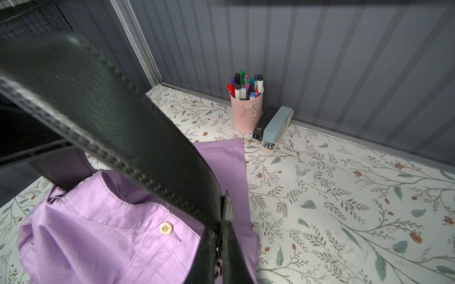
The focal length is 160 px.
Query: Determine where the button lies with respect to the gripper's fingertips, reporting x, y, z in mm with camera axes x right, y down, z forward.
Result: (-70, 52, 104)
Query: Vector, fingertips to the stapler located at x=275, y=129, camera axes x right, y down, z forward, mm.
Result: (139, -74, 310)
